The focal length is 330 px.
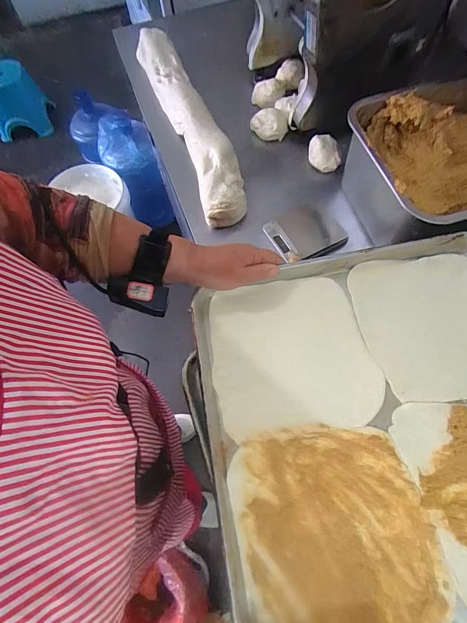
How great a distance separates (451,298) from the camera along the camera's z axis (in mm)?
431

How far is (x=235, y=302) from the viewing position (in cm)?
44.3

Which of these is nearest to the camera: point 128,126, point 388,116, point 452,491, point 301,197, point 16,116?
point 452,491

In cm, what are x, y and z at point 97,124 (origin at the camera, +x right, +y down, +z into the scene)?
(-52.3, -71.9, 127.1)

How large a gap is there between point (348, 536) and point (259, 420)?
14.1 cm

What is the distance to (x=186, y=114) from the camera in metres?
0.682

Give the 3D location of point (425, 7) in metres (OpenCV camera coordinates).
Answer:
(0.340, -0.538, 0.584)

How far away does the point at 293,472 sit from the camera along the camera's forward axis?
35.7cm

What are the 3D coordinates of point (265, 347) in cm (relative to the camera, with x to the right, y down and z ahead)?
(4.0, 4.5, 41.9)

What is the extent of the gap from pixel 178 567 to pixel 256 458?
2.528 ft

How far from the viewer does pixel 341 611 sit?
30.8 centimetres

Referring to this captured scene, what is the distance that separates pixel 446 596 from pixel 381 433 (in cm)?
14.8

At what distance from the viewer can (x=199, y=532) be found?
3.679 ft

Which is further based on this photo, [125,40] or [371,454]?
[125,40]

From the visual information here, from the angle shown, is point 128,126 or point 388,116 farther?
point 128,126

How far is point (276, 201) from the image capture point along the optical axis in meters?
0.801

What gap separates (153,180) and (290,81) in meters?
0.679

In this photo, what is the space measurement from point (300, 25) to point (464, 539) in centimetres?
93.9

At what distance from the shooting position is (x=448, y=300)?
1.414 ft

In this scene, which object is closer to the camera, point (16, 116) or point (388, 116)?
point (388, 116)

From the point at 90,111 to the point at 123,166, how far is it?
0.254 m

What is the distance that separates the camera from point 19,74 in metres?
1.589

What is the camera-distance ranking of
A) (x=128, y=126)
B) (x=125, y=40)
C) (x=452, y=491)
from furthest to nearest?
(x=128, y=126) > (x=125, y=40) > (x=452, y=491)
